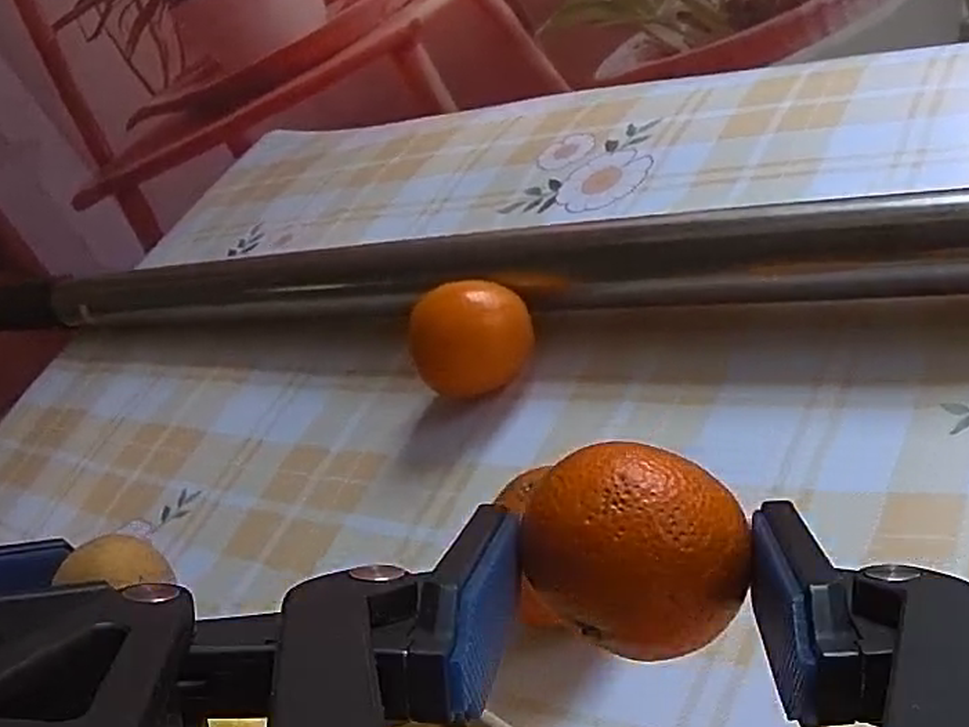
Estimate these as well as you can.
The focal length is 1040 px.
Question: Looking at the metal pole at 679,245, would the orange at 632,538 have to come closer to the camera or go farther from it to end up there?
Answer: farther

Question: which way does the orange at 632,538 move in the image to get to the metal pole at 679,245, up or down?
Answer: up

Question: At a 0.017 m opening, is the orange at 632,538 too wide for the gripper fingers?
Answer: Yes

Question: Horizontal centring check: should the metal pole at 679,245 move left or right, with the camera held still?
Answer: left

